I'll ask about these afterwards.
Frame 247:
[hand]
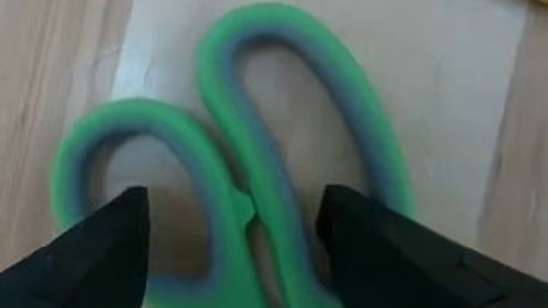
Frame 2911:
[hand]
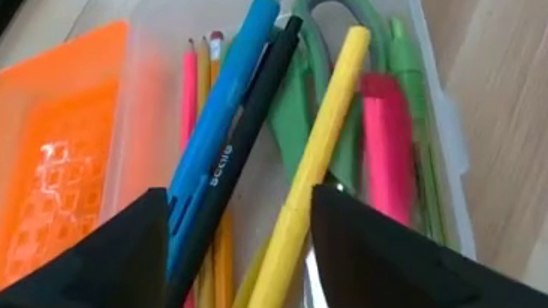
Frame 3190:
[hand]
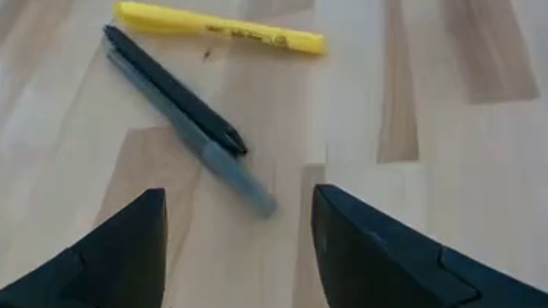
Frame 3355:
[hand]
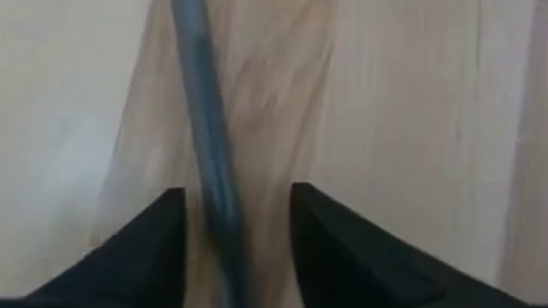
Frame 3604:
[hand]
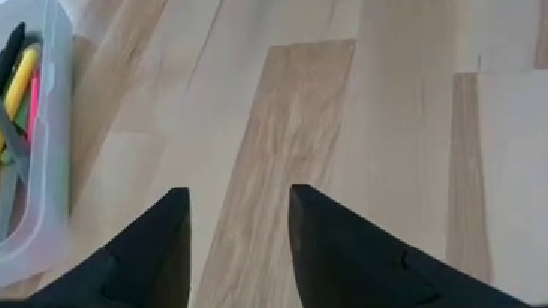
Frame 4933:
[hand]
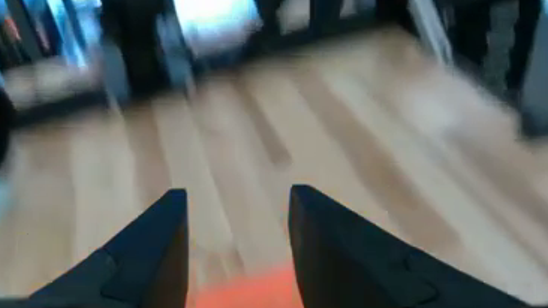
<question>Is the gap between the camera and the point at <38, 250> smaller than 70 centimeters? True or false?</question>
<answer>true</answer>
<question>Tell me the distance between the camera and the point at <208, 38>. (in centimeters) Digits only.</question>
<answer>72</answer>
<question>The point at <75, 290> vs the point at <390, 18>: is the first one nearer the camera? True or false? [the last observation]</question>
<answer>true</answer>
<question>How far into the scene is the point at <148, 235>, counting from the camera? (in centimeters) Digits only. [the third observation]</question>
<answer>8</answer>
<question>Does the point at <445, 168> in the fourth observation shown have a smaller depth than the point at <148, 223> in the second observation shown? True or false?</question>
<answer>false</answer>
